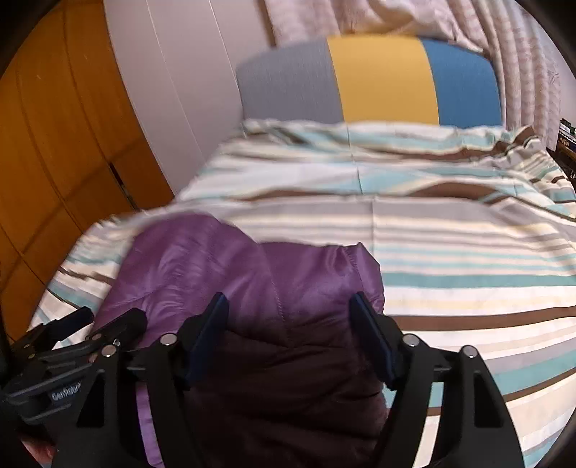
(1) For this image, determine the depth of the jacket @ (223, 266). (Unit: cm) Round it. Answer in JSON.
Solution: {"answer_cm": 16}
(2) Please report the distance between the lens and the cover @ (468, 259). (Unit: cm) Round it. Answer in JSON.
Solution: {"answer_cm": 20}
(3) Which sits in front relative to the camera, point (229, 207) or the headboard @ (382, 79)? Answer in JSON.
Solution: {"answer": "point (229, 207)"}
(4) What distance separates point (284, 157) from the camera in cm? Round it. Answer in JSON.
Solution: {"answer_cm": 58}
(5) Tell me: point (463, 187) or point (214, 55), which is nearer the camera? Answer in JSON.
Solution: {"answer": "point (463, 187)"}
(6) Point (172, 113): more than 80 cm from the lens or not? Answer in JSON.
Solution: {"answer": true}
